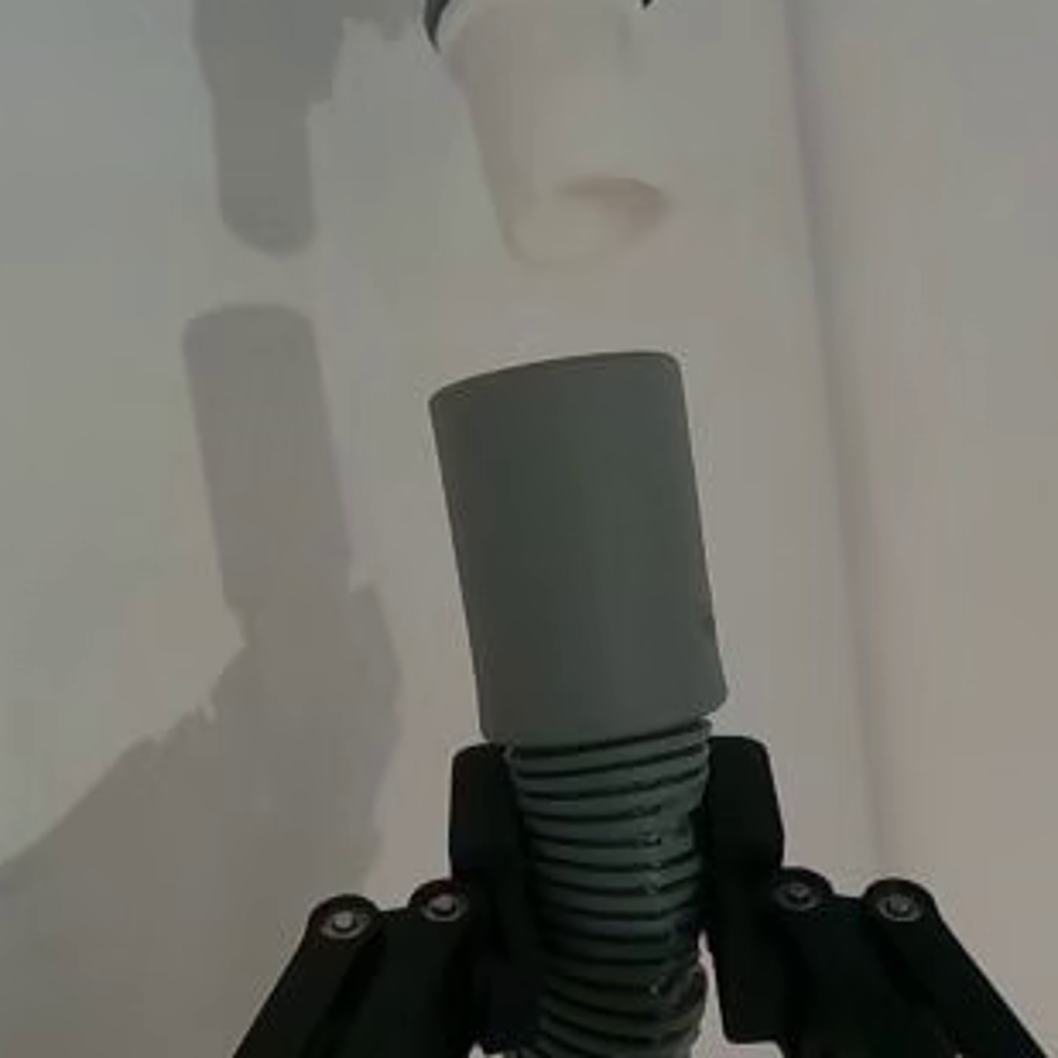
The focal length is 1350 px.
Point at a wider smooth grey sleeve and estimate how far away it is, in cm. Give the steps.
Location: (563, 457)
Edge pixels: (551, 364), (611, 736)
Size in the image = √((611 − 551)² + (736 − 364)²) = 377 px
True size ≈ 4.4 cm
Depth = focal length × true size / size in the image = 1350 × 4.4 / 377 = 15.8 cm
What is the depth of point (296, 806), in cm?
19.7
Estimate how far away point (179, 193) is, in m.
0.191
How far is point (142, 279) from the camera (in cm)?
18.8
